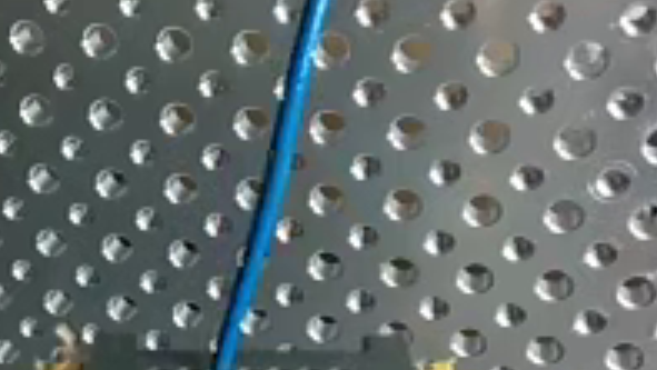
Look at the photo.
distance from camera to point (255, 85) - 25.8 cm
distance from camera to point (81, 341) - 29.8 cm
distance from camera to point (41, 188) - 28.0 cm
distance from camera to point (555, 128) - 25.3 cm
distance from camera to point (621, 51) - 24.4 cm
